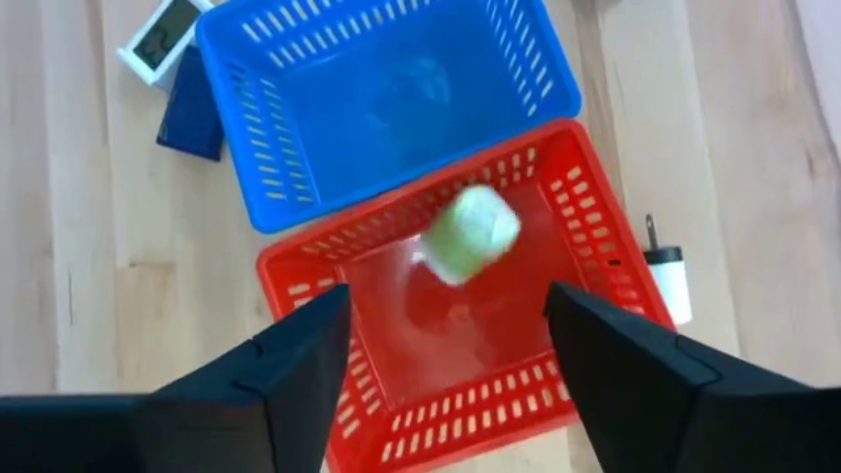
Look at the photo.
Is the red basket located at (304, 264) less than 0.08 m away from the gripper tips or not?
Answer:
no
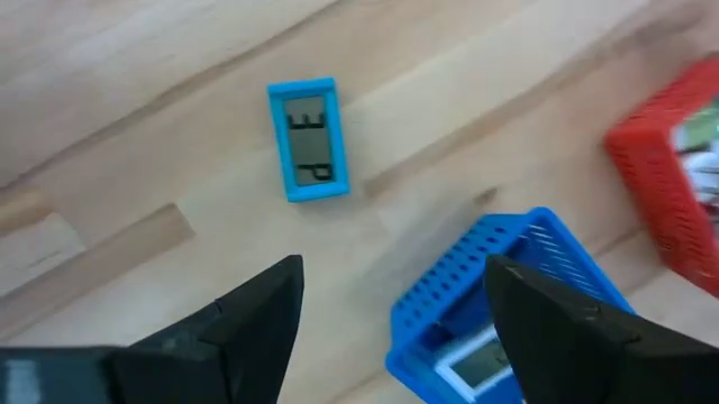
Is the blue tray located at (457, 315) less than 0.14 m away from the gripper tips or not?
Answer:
yes
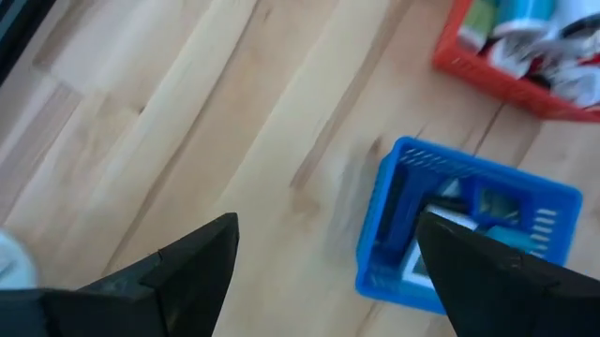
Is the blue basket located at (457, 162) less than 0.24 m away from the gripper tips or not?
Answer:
yes
